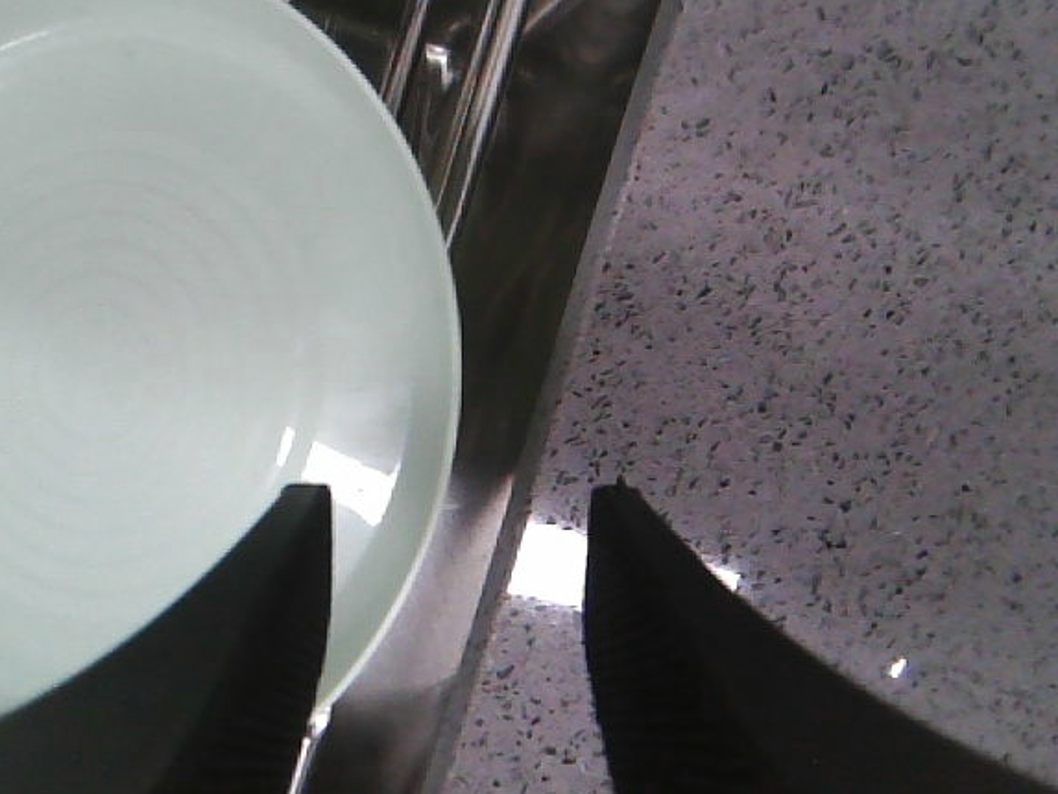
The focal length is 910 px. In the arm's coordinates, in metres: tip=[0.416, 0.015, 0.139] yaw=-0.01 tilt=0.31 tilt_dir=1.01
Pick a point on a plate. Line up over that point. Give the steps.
Plate: at (165, 296)
Going straight down, the gripper lands at: (406, 434)
Gap right in the picture ≈ -0.051 m
Gap up in the picture ≈ 0.024 m
Picture right, in the arm's axes = (cos(yaw), sin(yaw)) = (cos(-0.01), sin(-0.01)) = (1.000, -0.010)
Picture up, in the arm's axes = (-sin(yaw), cos(yaw)) = (0.010, 1.000)
Move = gap right × picture right + gap up × picture up = -0.051 × (1.000, -0.010) + 0.024 × (0.010, 1.000) = (-0.051, 0.025) m
Target = tip + move = (0.416, 0.015) + (-0.051, 0.025) = (0.365, 0.040) m
Distance to move = √((-0.051)² + 0.025²) = 0.057 m
Lined up to begin with (within 0.02 m)? 0.057 ≥ 0.02, so no
